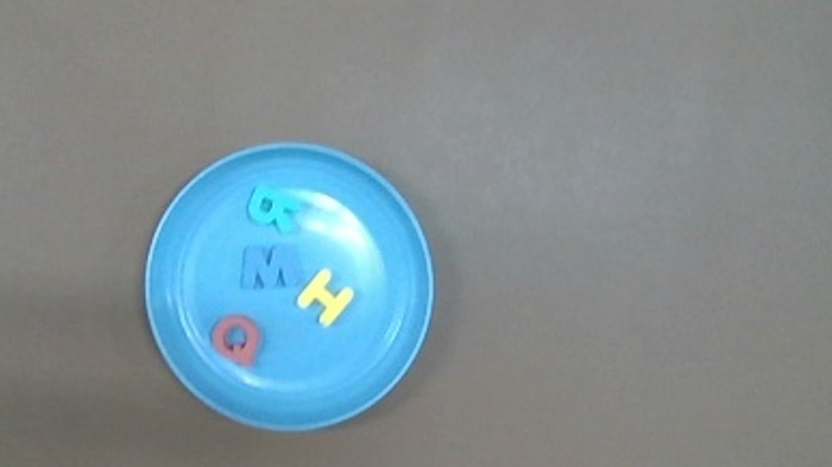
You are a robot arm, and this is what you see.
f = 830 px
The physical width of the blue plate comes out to 196mm.
